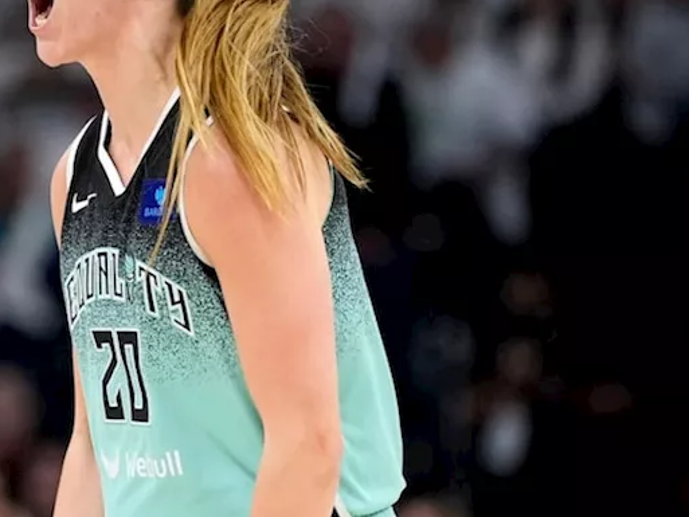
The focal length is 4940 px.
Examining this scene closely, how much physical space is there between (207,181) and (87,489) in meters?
1.13

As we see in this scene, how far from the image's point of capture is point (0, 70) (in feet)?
87.0

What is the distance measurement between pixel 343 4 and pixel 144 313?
18.8m

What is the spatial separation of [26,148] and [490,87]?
8.27 ft

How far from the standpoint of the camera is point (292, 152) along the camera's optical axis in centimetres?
755

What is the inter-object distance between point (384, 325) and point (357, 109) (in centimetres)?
237

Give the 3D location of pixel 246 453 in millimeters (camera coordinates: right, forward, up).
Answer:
(-150, 7548, -298)

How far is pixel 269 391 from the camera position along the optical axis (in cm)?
727

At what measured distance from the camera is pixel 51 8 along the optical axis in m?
7.82

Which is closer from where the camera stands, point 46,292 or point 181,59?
point 181,59

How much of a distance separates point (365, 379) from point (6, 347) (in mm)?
15658

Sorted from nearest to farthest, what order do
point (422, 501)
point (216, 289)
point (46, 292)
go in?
point (216, 289) → point (422, 501) → point (46, 292)

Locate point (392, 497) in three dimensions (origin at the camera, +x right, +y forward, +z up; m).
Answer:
(0.08, 7.91, -0.38)

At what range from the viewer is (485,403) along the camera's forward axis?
22.8 meters

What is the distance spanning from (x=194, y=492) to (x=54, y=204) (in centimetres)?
102

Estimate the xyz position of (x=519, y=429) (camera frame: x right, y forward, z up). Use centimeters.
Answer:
(78, 2217, -76)

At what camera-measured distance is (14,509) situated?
69.1 ft

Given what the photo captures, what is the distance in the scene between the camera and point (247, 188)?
7.31m

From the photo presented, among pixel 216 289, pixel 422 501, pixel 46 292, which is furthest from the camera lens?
pixel 46 292

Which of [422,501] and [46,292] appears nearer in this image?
[422,501]

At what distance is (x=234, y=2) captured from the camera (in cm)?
770

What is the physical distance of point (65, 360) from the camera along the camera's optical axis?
23.2m

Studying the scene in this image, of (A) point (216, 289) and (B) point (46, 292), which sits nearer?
(A) point (216, 289)
